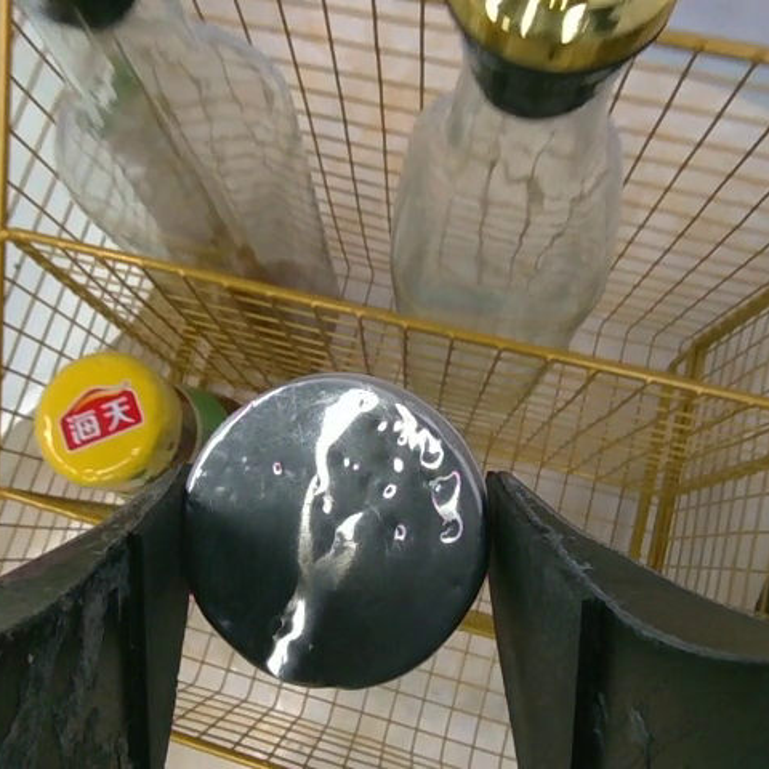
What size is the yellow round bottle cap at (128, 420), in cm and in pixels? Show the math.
Actual span ≈ 3.3 cm
Endpoints: (36, 420), (180, 420)
Span in the image = 180 − 36 = 144 px
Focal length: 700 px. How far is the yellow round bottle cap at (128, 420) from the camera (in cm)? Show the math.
Distance = focal length × actual span ÷ span in the image = 700 × 3.3 ÷ 144 = 16.0 cm
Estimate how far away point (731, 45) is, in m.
0.158
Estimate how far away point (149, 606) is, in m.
0.106
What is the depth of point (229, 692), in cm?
36.4
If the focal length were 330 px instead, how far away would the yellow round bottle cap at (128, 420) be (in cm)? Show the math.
Distance = focal length × actual span ÷ span in the image = 330 × 3.3 ÷ 144 = 7.6 cm
